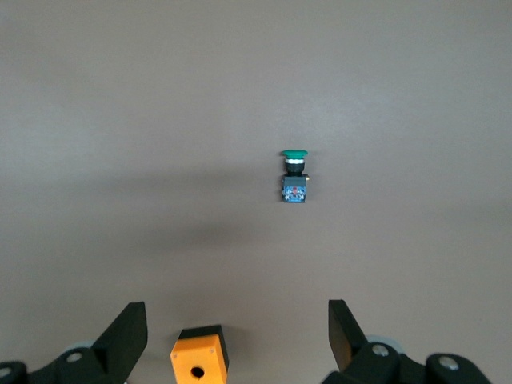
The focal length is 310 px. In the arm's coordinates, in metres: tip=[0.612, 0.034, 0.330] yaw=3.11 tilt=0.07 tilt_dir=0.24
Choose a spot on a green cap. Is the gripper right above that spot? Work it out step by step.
Green cap: pixel (292, 154)
Spot straight below the gripper: (263, 202)
Offset right in the image ≈ 0.045 m
Offset up in the image ≈ 0.076 m
Image right, in the arm's axes = (cos(yaw), sin(yaw)) = (cos(3.11), sin(3.11)) = (-1.000, 0.032)
Image up, in the arm's axes = (-sin(yaw), cos(yaw)) = (-0.032, -1.000)
Move = offset right × image right + offset up × image up = 0.045 × (-1.000, 0.032) + 0.076 × (-0.032, -1.000) = (-0.047, -0.075) m
Goal = tip + move = (0.612, 0.034) + (-0.047, -0.075) = (0.565, -0.041) m
Length of the move = √((-0.047)² + (-0.075)²) = 0.089 m
Lined up (within 0.02 m)? 0.089 ≥ 0.02, so no
